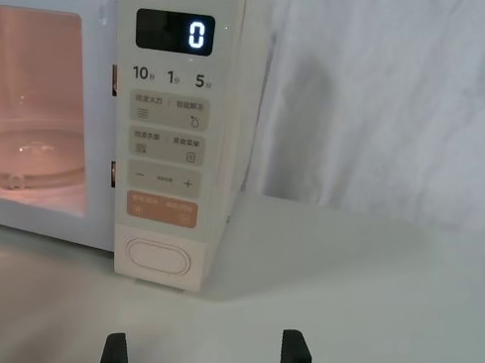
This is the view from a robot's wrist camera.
How wide should I open the fingers to get around the orange key?
0.023 m
How long does the orange key measure from end to end?
A. 0.033 m
B. 0.102 m
C. 0.058 m
D. 0.179 m
C
Length of the button (longest side)?
A. 0.127 m
B. 0.058 m
C. 0.039 m
D. 0.086 m
B
